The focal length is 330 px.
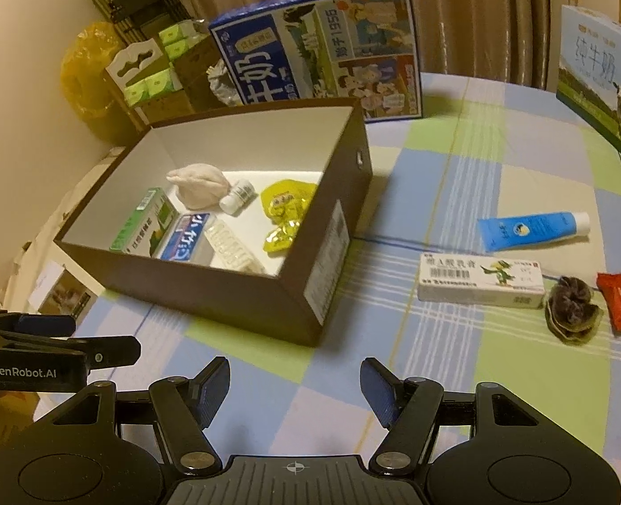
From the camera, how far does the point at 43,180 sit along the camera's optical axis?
1.24 metres

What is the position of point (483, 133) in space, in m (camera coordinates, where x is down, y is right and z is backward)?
(-0.188, 0.266, -0.442)

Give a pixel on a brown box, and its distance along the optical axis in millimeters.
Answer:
(327,261), 297 millimeters

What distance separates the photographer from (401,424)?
0.224 feet

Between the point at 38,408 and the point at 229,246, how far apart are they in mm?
379

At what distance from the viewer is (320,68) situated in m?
0.44

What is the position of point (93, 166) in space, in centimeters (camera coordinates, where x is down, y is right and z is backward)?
(-49.8, -116.1, -148.6)

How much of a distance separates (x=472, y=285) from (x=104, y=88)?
163.8cm

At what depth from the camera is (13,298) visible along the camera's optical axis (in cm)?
99.7

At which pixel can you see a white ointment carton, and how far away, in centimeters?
[481, 280], 27.9 centimeters

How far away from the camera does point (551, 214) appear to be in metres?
0.31

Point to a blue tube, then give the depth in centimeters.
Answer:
[534, 229], 31.0 centimeters

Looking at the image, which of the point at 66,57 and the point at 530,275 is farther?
the point at 66,57

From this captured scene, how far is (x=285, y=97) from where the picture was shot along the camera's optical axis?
483 mm

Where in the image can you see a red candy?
[620, 302]

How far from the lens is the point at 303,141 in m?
0.42

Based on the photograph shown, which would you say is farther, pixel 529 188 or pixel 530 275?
pixel 529 188

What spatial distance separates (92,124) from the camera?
1381 mm

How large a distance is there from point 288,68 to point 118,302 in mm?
416

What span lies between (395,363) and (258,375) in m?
0.13

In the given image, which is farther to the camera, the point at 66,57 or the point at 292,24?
the point at 66,57
